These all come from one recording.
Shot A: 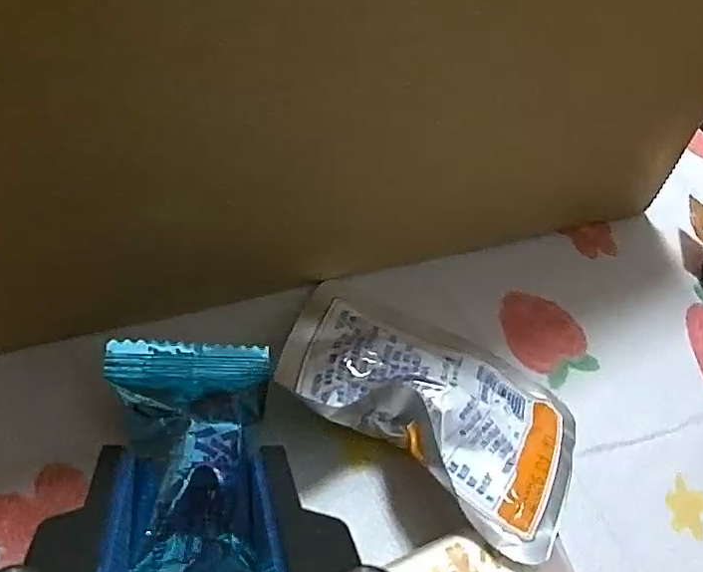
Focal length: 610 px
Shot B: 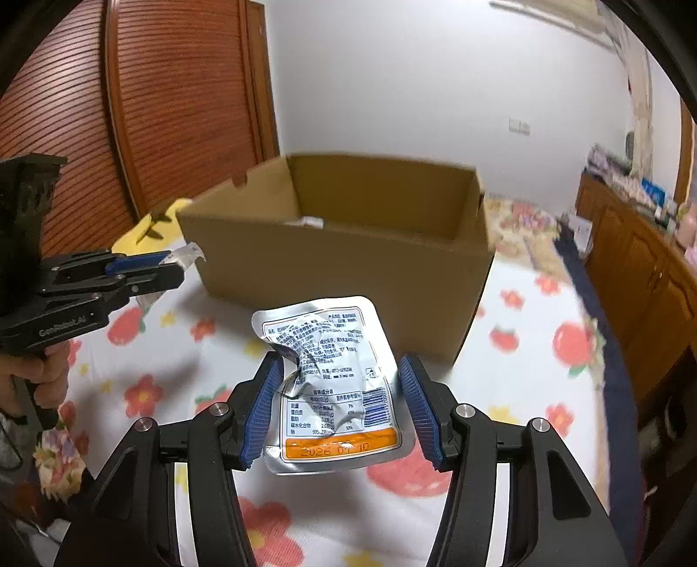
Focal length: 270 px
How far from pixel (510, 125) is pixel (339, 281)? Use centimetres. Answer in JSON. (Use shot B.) {"result_cm": 202.6}
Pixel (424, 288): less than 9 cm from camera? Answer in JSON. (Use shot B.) {"result": false}
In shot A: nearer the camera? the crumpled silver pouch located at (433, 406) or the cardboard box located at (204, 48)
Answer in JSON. {"result": "cardboard box"}
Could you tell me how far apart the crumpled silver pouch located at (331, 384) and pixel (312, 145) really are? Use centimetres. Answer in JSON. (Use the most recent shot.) {"result_cm": 232.6}
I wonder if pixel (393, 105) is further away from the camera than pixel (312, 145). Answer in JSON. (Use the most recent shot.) {"result": false}
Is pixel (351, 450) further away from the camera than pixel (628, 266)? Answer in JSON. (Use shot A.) {"result": false}
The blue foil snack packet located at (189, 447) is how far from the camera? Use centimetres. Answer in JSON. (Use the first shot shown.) {"result_cm": 11.0}
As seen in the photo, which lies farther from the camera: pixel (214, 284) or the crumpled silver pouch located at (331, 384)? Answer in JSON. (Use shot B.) {"result": "pixel (214, 284)"}
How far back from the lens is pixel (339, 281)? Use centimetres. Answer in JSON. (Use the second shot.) {"result_cm": 21.1}
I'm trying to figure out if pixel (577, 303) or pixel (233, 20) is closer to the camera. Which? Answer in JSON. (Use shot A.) {"result": "pixel (233, 20)"}
